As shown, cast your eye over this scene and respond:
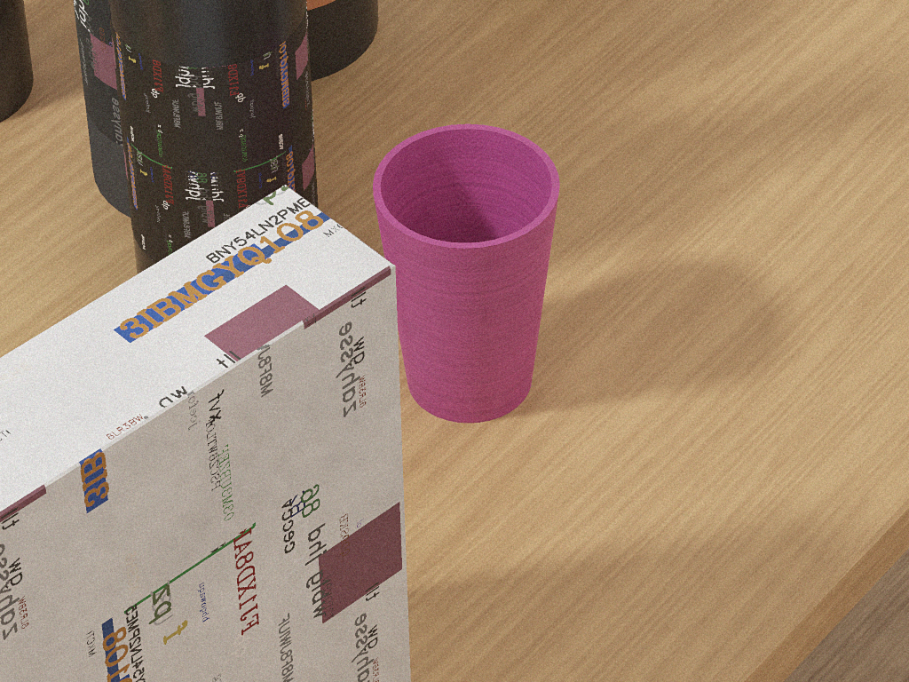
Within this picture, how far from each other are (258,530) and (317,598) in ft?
0.187

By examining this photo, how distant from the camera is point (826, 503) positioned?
4.563ft

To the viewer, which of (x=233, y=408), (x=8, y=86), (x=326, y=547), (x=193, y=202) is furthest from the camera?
(x=8, y=86)

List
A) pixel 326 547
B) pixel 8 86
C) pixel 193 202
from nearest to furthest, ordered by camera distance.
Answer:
pixel 326 547 → pixel 193 202 → pixel 8 86

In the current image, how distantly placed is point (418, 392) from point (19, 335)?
0.559ft

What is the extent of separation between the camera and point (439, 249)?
53.06 inches

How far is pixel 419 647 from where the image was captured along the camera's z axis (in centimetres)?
134.1

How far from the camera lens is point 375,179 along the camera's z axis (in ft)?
4.506

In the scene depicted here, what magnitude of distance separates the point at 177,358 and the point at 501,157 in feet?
0.935

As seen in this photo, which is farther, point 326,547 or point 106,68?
point 106,68

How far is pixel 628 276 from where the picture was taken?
1485 mm

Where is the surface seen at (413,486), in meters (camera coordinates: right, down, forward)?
(-0.016, 0.057, 1.401)

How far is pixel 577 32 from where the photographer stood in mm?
1600

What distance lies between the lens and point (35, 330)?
146.7 cm

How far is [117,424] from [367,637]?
0.194 metres

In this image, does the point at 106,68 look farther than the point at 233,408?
Yes

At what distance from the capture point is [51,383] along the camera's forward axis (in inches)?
44.83

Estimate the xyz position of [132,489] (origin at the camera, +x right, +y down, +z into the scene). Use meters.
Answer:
(-0.102, 0.047, 1.140)

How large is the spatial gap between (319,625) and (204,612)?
0.066 m

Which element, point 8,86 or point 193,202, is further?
point 8,86

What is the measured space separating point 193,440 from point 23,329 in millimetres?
334

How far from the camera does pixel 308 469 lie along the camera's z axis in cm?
120.3

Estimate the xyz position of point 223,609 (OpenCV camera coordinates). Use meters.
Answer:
(-0.078, 0.091, 1.211)
